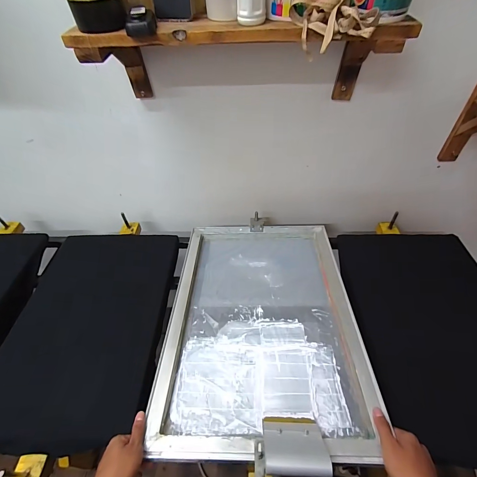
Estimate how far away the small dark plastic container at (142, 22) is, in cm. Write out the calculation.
Edges: (141, 5), (141, 38)
Physical span ~ 6.1 cm
Apparent span = 38 - 5 = 33 px
Focal length ~ 280 px
Depth = focal length * physical span / apparent span = 280 * 6.1 / 33 = 51.8 cm
